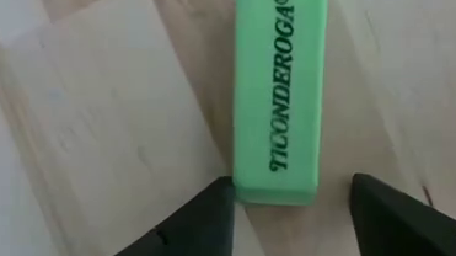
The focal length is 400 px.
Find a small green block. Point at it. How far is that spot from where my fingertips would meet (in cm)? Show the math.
Where the fingertips would meet: at (301, 197), depth ≈ 10.9 cm
Small green block: at (280, 89), depth ≈ 9.1 cm
Ahead = object depth - fingertip depth = 9.1 - 10.9 = -1.8 cm
Right of the fingertips ≈ -0.6 cm
Down from the fingertips ≈ -2.8 cm
Distance = √(ahead² + right² + down²) = √((-1.8)² + (-0.6)² + (-2.8)²) = 3.4 cm
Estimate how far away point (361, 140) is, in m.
0.106
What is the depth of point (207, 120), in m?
0.108
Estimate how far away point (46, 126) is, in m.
0.111
